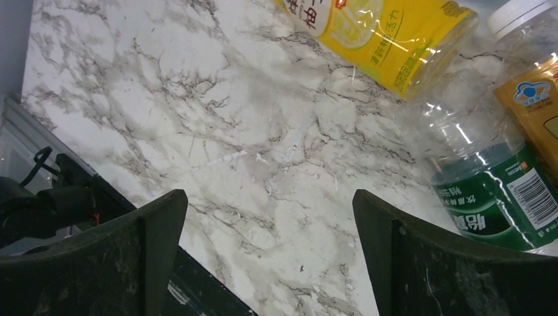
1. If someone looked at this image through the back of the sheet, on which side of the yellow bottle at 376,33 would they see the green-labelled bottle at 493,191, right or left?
left
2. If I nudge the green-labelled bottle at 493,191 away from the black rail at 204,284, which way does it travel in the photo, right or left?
right
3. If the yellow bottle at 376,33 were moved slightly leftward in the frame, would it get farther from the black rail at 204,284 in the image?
no
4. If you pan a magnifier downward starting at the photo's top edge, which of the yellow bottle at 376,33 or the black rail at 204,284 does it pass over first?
the yellow bottle
